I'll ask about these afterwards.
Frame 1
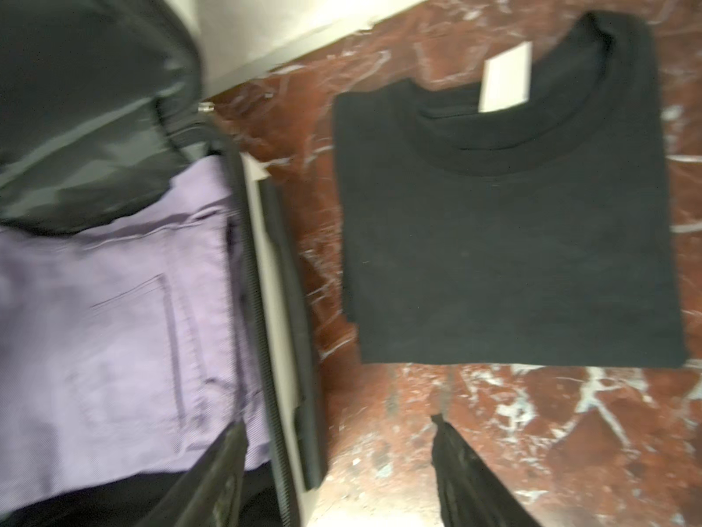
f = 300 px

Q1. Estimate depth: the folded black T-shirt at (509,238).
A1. I'd say 23.4 centimeters.

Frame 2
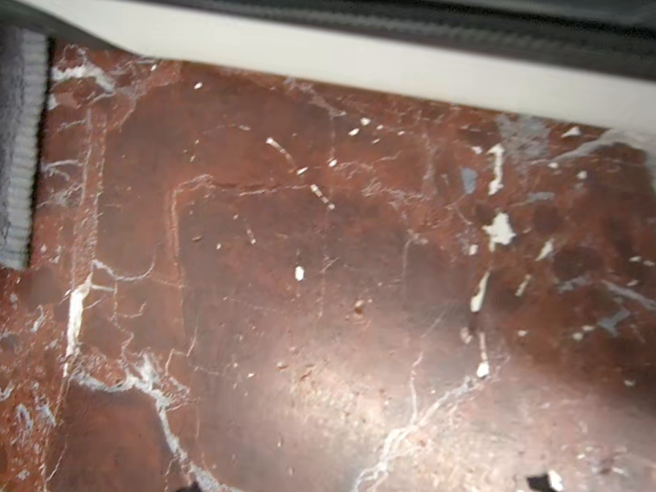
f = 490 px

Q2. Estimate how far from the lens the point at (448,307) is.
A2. About 17.9 centimeters from the camera.

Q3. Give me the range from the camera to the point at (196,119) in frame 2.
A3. Roughly 23.4 centimeters from the viewpoint.

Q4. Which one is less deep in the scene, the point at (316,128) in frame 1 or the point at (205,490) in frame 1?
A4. Pretty sure it's the point at (205,490) in frame 1.

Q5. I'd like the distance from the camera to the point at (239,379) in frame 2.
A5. It's roughly 22.3 centimeters from the lens.

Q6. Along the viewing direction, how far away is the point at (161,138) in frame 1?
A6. About 23.7 centimeters.

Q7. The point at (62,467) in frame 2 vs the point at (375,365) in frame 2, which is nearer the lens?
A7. The point at (375,365) in frame 2, it seems.

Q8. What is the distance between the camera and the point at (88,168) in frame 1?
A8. I'd estimate 25.7 centimeters.

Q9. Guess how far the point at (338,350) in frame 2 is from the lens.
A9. I'd estimate 20.0 centimeters.

